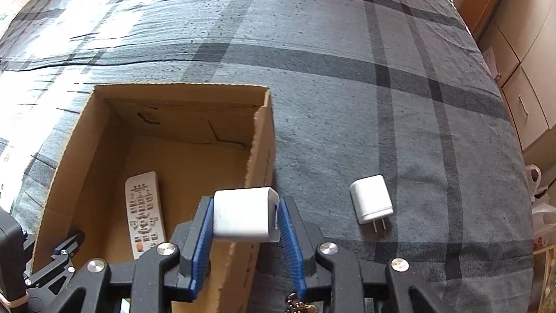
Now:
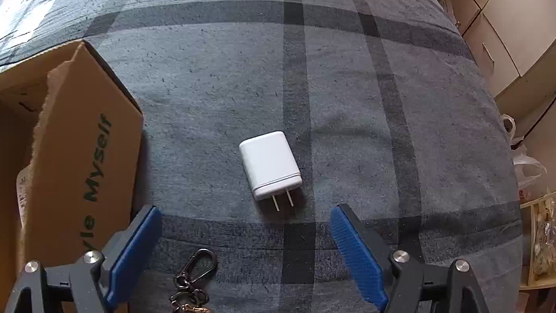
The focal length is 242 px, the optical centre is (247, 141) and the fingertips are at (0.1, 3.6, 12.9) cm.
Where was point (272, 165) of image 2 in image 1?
[375, 199]
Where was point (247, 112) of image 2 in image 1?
[354, 157]
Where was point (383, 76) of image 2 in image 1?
[444, 136]
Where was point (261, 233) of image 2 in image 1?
[361, 248]
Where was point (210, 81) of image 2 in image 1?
[326, 128]
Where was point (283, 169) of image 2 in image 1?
[382, 203]
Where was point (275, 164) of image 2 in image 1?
[377, 199]
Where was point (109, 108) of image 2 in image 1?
[270, 145]
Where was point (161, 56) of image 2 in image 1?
[281, 98]
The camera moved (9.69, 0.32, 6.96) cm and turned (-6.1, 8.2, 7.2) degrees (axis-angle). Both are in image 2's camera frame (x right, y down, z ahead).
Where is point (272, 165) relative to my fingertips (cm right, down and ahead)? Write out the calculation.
In image 1: (375, 199)
Lens distortion: too large to triangulate
Depth ≈ 19.8 cm
Right of the camera = (x - centre x) · depth / focal length = (272 - 247) · 19.8 / 242 = 2.0 cm
Down from the camera = (y - centre y) · depth / focal length = (165 - 141) · 19.8 / 242 = 2.0 cm
From the fingertips = (right, down, depth) - fingertips = (2.0, 2.0, 19.8) - (0.1, 3.6, 12.9) = (1.9, -1.6, 6.9) cm
Between the fingers? no
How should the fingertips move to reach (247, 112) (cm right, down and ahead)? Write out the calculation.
In image 1: (354, 157)
Lens distortion: too large to triangulate
Depth ≈ 24.0 cm
Right of the camera = (x - centre x) · depth / focal length = (247 - 247) · 24.0 / 242 = 0.0 cm
Down from the camera = (y - centre y) · depth / focal length = (112 - 141) · 24.0 / 242 = -2.9 cm
From the fingertips = (right, down, depth) - fingertips = (0.0, -2.9, 24.0) - (0.1, 3.6, 12.9) = (-0.1, -6.5, 11.1) cm
Between the fingers? no
